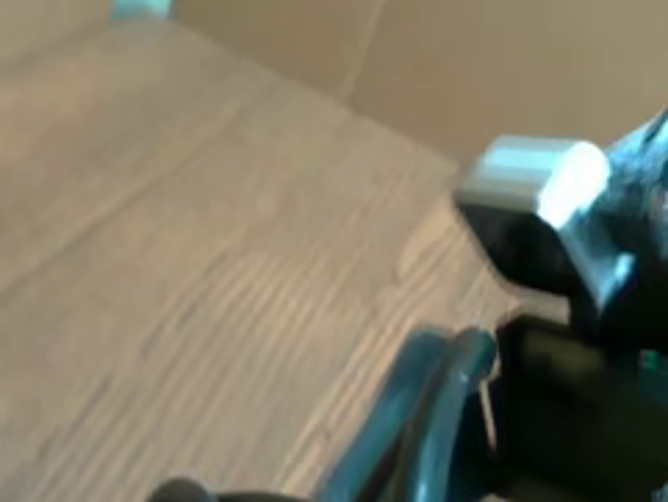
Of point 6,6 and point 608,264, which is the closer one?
point 608,264

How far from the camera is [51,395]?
1.723 ft

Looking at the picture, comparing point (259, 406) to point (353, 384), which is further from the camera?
point (353, 384)

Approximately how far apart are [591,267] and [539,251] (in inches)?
0.59

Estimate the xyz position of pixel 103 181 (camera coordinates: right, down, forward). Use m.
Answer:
(-0.174, -0.052, 0.713)

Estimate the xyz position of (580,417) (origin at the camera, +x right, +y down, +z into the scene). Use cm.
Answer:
(7.6, 5.1, 27.0)

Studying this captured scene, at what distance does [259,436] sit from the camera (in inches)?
21.63

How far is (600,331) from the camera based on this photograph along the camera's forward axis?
0.263 metres

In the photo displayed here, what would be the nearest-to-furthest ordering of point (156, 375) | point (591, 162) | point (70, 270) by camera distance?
point (591, 162), point (156, 375), point (70, 270)

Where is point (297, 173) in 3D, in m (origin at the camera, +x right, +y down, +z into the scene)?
(-0.030, -0.069, 0.821)

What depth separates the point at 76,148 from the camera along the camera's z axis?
735 millimetres

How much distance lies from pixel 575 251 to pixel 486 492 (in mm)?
111

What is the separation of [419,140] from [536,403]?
2.286 ft

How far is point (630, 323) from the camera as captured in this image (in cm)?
25.4

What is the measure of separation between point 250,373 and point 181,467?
0.096 metres

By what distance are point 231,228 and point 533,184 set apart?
504 millimetres

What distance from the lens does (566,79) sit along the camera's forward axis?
34.58 inches

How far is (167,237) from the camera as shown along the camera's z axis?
68.1cm

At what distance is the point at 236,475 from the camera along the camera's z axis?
0.520 m

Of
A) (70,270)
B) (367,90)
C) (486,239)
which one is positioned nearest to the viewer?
(486,239)

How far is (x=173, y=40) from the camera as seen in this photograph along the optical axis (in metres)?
0.954

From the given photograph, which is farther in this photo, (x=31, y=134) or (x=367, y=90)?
(x=367, y=90)

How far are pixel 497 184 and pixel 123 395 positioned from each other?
0.360m
